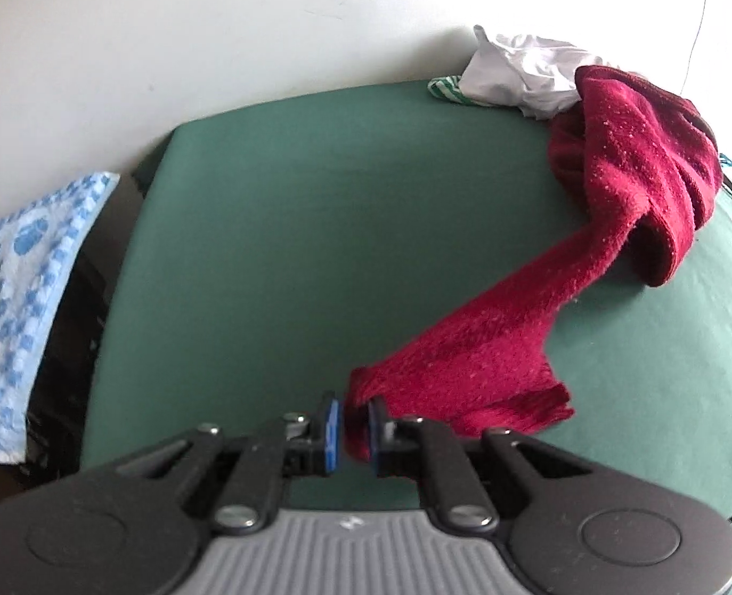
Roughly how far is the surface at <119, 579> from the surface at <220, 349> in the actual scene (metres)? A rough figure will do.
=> 0.25
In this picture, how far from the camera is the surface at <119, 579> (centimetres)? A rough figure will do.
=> 4
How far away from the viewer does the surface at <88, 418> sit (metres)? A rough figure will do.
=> 0.24
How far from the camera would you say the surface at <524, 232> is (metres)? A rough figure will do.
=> 0.34
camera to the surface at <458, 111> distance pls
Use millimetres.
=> 494
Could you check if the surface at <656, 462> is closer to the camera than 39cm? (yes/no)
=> yes
